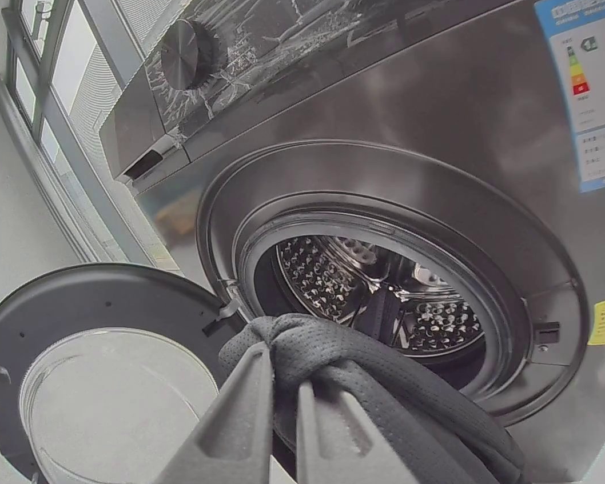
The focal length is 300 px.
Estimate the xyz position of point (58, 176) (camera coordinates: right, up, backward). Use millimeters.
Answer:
(-2866, 668, -2760)

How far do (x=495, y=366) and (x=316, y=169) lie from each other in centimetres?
26.0

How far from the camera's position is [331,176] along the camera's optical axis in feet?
0.751

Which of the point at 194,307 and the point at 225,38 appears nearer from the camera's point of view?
the point at 225,38

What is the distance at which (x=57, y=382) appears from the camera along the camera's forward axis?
1.023 ft

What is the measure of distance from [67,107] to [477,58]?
9.202 ft

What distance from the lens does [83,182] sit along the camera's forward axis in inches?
83.19

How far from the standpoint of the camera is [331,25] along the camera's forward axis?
0.465 feet

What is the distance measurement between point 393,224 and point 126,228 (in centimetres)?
258.2

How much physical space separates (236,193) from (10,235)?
389.1 cm

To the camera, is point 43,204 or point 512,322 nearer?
point 512,322

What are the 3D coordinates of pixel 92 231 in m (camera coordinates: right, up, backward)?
(-2.430, 0.040, -2.983)

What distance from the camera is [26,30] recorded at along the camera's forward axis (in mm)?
1482

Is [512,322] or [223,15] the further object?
[512,322]

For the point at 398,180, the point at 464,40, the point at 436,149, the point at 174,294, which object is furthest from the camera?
the point at 174,294

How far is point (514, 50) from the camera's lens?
113 millimetres

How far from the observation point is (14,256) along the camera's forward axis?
8.187ft

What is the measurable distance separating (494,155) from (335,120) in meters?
0.103

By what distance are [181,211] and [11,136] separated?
4161 mm

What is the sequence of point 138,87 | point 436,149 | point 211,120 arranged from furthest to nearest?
1. point 138,87
2. point 211,120
3. point 436,149

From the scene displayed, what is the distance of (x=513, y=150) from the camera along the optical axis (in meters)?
0.147

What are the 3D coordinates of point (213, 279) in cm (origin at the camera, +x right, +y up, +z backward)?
(-13.3, -6.0, -44.2)

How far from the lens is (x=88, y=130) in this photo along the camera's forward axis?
5.875ft
